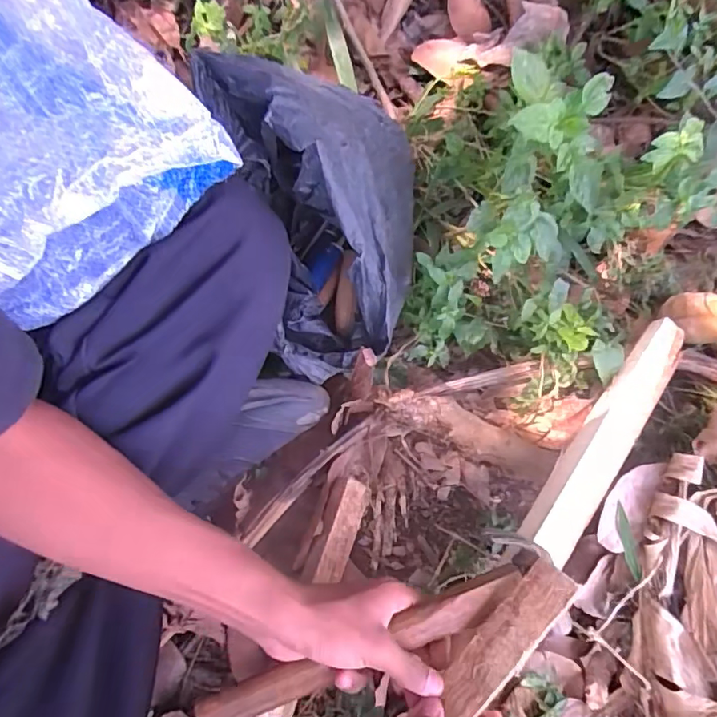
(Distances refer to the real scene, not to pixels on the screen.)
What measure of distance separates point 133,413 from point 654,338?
0.46m

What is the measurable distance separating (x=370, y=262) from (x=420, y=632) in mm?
298

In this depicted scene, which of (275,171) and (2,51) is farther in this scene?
(275,171)

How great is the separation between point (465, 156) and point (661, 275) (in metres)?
0.24

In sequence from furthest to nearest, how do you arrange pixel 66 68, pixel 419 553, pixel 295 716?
pixel 419 553 > pixel 295 716 > pixel 66 68

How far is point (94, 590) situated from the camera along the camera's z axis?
0.40 meters

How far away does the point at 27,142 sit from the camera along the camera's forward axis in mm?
274

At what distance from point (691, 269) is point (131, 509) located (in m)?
0.59

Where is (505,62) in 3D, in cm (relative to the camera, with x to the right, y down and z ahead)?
(17.2, -34.1, 61.9)

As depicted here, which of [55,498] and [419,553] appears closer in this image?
[55,498]

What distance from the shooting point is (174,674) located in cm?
46.1

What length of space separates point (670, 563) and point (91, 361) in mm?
484

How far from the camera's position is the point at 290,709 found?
1.372 ft

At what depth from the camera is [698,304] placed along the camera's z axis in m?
0.56

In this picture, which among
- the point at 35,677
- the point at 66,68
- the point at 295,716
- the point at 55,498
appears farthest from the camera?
the point at 295,716

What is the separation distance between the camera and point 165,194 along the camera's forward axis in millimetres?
325

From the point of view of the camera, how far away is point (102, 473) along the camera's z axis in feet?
1.13

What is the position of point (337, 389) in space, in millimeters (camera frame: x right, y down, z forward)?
(-19, 34, 547)

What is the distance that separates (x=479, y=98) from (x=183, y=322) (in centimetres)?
43.4

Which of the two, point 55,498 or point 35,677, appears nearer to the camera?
point 55,498

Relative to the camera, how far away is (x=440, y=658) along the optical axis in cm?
38.1

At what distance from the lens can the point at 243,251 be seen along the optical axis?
0.36 meters

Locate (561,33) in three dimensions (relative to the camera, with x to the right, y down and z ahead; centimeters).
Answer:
(23.2, -36.5, 60.3)
